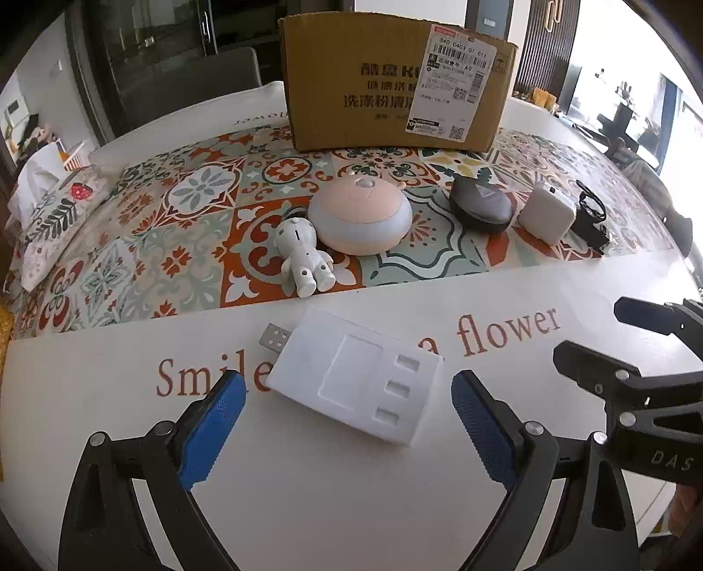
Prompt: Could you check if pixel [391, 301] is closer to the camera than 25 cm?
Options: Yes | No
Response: Yes

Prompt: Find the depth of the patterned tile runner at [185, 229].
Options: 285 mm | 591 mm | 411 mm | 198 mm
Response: 198 mm

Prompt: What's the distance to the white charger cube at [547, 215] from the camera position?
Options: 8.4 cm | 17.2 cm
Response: 17.2 cm

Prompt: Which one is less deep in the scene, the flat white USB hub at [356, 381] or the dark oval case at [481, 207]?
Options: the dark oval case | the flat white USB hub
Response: the flat white USB hub

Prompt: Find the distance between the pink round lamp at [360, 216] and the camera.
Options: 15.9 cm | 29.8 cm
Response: 15.9 cm

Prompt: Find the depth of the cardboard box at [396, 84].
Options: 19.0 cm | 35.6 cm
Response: 19.0 cm

